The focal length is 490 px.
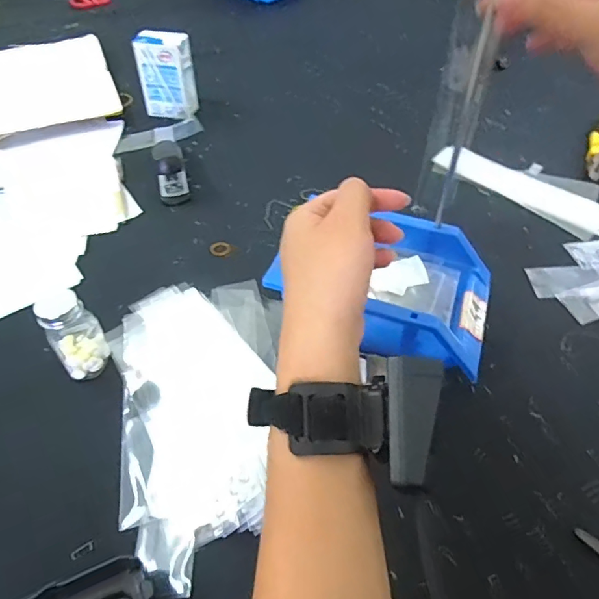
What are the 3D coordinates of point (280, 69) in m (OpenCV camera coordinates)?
(-0.031, -0.390, 0.834)

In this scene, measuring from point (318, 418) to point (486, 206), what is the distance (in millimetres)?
439

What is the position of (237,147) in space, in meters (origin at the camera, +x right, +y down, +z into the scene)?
(-0.084, -0.207, 0.668)

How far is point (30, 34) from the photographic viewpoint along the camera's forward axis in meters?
0.866

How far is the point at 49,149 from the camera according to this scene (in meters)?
0.632

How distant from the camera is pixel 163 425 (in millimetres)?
396

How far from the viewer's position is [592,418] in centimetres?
40.8

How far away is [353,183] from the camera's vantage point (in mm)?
306

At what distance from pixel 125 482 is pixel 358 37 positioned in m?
0.861

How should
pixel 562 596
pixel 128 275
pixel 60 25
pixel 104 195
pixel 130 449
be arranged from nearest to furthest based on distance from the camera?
pixel 562 596, pixel 130 449, pixel 128 275, pixel 104 195, pixel 60 25

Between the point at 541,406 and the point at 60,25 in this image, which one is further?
the point at 60,25

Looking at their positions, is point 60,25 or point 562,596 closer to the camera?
point 562,596

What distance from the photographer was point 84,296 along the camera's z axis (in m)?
0.482

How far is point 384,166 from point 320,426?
476mm

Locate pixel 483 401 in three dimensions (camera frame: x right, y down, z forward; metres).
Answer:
(0.155, 0.086, 0.417)

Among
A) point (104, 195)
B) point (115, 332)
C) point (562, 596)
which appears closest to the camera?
point (562, 596)

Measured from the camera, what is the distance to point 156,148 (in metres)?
0.561

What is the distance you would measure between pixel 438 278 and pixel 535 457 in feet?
0.539

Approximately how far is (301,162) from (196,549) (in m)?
0.475

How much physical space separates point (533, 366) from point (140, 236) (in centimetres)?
41.8

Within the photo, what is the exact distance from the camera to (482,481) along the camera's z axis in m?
0.372

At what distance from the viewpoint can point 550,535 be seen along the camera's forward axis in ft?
1.147

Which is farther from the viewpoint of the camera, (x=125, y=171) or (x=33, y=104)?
(x=33, y=104)
